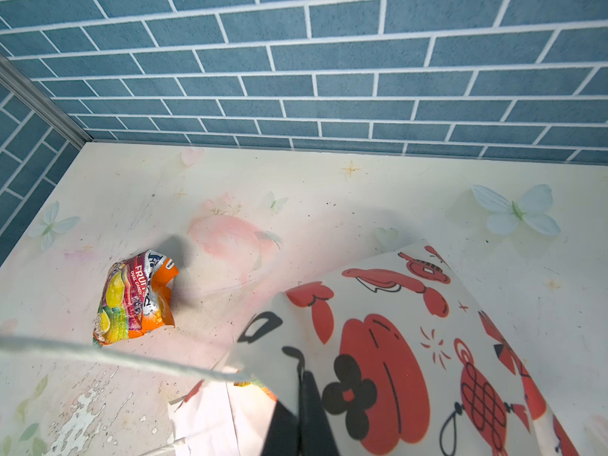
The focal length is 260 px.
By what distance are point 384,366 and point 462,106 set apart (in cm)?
40.6

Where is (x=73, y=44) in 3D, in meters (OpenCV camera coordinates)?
(-0.400, -0.297, 0.445)

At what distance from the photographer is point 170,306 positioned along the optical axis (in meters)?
0.394

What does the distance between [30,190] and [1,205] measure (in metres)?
0.058

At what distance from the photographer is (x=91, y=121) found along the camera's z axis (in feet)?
2.011

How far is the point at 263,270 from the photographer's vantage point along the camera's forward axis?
1.314 ft

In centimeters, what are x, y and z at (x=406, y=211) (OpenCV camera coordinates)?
(16.1, -2.3, 41.3)

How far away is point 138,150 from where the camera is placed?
583mm

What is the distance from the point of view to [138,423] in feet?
1.066

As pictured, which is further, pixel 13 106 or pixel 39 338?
pixel 13 106

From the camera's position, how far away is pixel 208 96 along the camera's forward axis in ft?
1.561

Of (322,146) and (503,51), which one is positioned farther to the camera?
(322,146)

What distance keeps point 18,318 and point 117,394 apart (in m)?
0.260

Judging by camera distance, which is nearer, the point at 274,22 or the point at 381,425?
the point at 381,425

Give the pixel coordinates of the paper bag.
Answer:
(398,335)

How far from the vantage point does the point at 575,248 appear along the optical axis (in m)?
0.353

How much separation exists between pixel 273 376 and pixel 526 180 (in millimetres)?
492

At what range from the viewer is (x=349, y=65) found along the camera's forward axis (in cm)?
37.6
